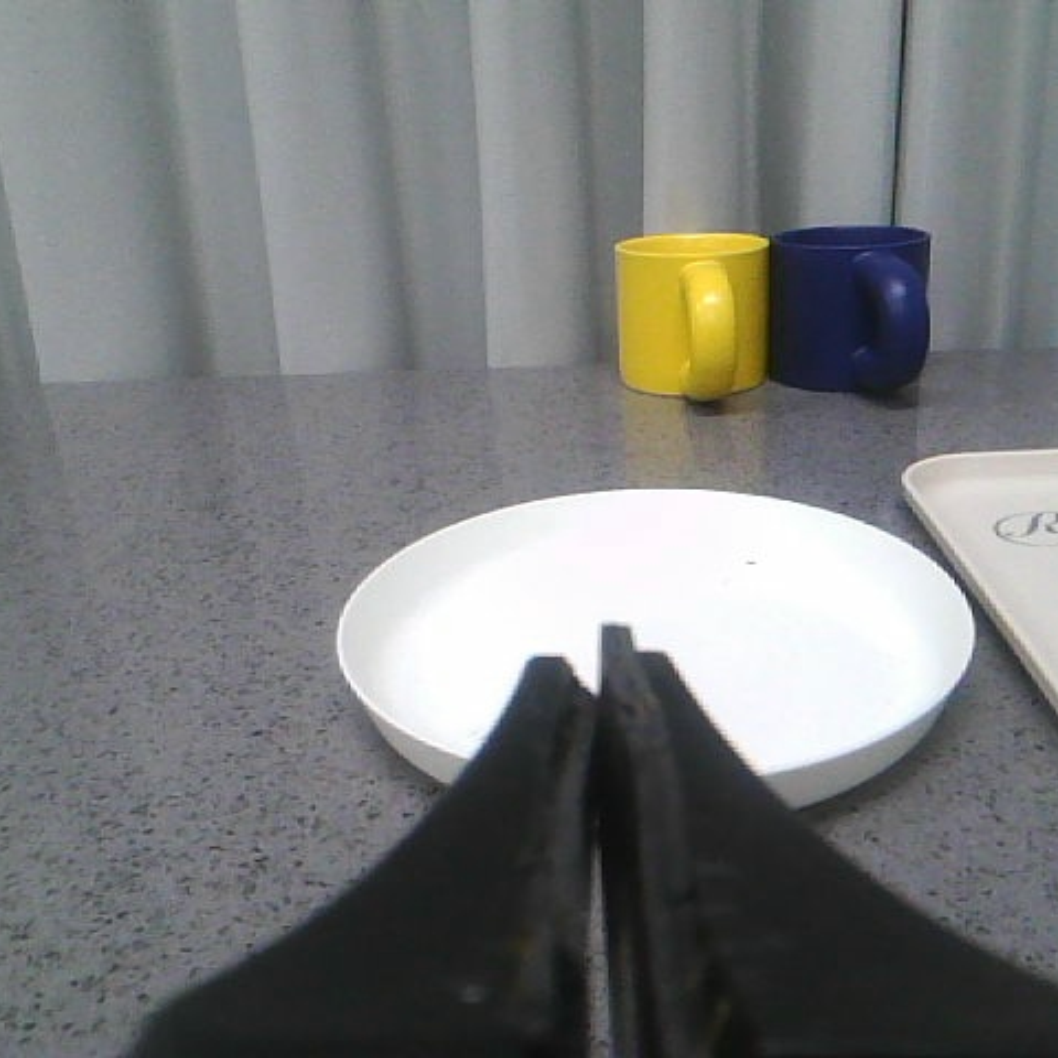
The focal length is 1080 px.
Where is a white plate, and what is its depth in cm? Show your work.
Position in the image: (818, 638)
Endpoints: (341, 620), (965, 663)
Span in the image = sqrt((965 - 341)^2 + (663 - 620)^2) = 625 px
Physical span ≈ 17.9 cm
Depth = focal length * physical span / span in the image = 1080 * 17.9 / 625 = 30.9 cm
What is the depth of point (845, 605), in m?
0.357
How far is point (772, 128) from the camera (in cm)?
66.6
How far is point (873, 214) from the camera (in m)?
0.667
